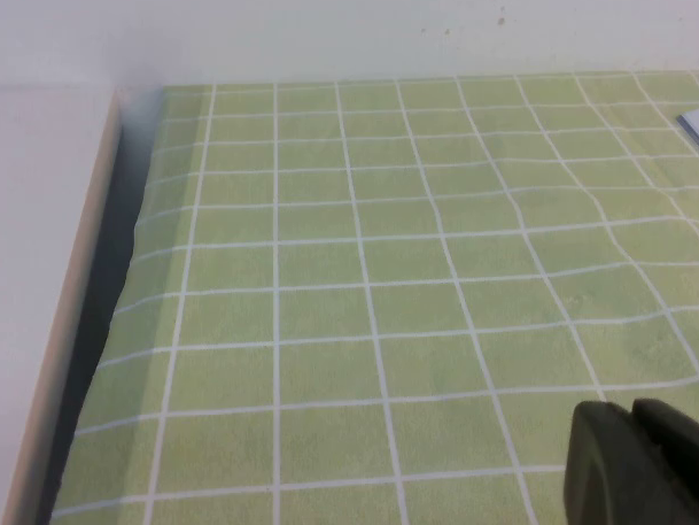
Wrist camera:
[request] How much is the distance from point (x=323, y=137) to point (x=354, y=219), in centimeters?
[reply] 11 centimeters
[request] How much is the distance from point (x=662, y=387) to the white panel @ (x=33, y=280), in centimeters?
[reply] 33 centimeters
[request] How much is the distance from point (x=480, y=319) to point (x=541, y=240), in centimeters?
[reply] 8 centimeters
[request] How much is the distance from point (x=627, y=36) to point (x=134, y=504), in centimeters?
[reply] 52 centimeters
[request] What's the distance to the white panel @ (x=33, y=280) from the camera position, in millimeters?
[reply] 393 millimeters
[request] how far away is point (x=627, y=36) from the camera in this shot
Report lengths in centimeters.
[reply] 58 centimeters
